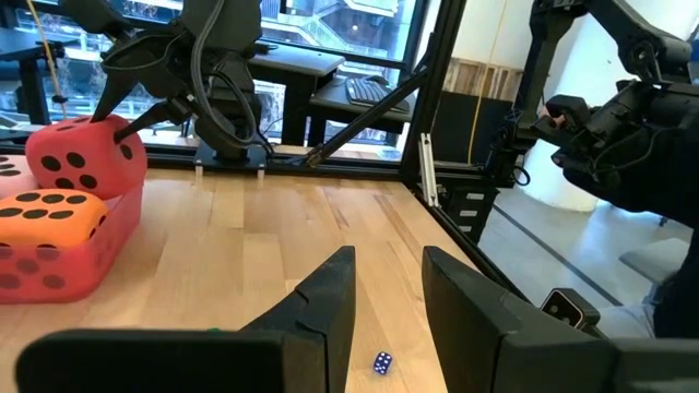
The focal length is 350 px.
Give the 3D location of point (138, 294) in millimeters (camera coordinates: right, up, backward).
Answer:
(-225, -99, -366)

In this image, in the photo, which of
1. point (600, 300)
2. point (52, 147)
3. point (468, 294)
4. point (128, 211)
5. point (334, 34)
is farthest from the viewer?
point (334, 34)

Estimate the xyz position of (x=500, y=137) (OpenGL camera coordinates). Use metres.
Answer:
(0.351, 0.149, -0.835)

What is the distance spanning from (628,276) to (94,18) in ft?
9.597

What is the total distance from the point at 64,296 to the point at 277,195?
0.336 metres

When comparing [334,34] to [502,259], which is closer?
[502,259]

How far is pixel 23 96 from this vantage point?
1.973m

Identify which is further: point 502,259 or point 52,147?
point 502,259

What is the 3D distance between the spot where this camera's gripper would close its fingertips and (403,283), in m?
0.370

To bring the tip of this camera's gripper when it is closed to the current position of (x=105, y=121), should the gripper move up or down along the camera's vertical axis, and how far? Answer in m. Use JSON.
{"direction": "up", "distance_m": 0.102}

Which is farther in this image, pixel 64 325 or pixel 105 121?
pixel 105 121

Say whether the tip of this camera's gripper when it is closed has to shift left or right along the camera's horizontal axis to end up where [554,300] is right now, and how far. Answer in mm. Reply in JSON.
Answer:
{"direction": "right", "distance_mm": 225}

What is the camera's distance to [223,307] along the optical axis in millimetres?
372

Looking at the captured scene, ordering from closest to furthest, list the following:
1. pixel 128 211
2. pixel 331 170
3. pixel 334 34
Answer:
pixel 128 211 → pixel 331 170 → pixel 334 34

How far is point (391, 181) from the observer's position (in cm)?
77.7

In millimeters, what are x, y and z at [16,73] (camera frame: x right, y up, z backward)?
(-1875, 705, -1952)

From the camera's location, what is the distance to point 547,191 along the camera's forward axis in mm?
3154

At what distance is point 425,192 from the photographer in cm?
71.4

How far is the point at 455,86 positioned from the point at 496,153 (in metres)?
2.815

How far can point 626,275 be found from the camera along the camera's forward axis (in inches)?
90.74

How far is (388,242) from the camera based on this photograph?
0.548 metres

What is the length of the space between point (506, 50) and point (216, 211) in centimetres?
359.9

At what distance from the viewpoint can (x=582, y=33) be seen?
9.143ft

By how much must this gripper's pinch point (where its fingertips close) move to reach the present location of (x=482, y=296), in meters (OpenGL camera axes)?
(0.016, -0.001, 0.037)

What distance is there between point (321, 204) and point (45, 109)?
2.338 meters

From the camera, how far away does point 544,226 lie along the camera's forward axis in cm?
276.7

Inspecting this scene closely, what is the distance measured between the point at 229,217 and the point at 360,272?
0.216 meters
